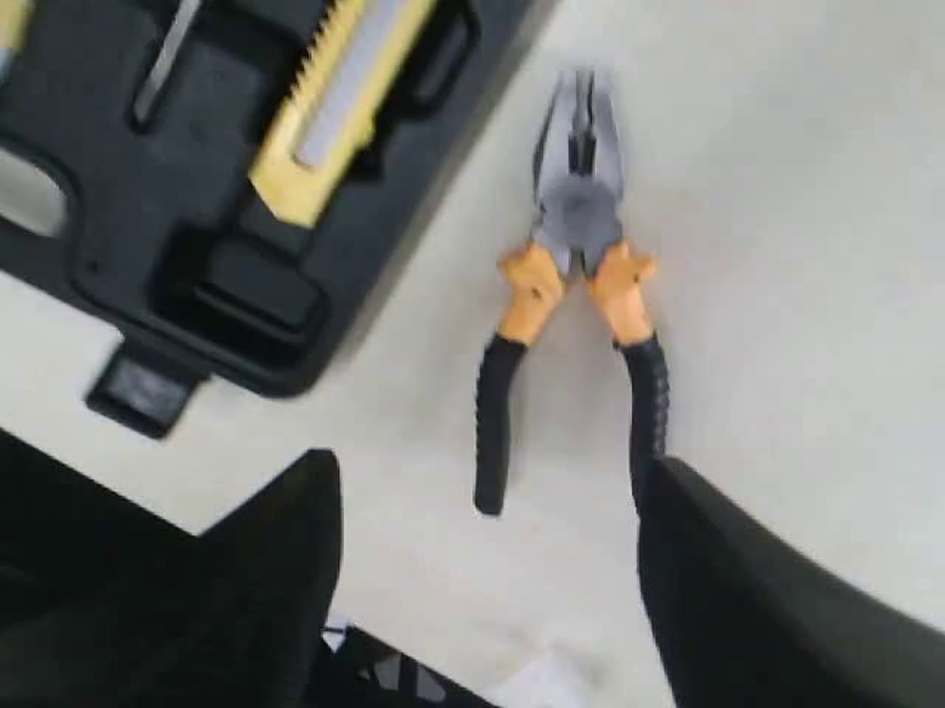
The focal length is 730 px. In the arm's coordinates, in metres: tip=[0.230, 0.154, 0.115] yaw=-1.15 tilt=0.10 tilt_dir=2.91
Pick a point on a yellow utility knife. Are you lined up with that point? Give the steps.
Yellow utility knife: at (365, 37)
Going straight down, the gripper lands at: (497, 266)
Gap right in the picture ~ -0.038 m
Gap up in the picture ~ 0.067 m
Picture right, in the arm's axes = (cos(yaw), sin(yaw)) = (cos(-1.15), sin(-1.15)) = (0.408, -0.913)
Picture up, in the arm's axes = (-sin(yaw), cos(yaw)) = (0.913, 0.408)
Move = gap right * picture right + gap up * picture up = -0.038 * (0.408, -0.913) + 0.067 * (0.913, 0.408) = (0.046, 0.062) m
New position = tip + move = (0.230, 0.154) + (0.046, 0.062) = (0.276, 0.216) m
Length of the move = sqrt(0.046**2 + 0.062**2) = 0.077 m
Lined up (within 0.02 m)? 0.077 >= 0.02, so no
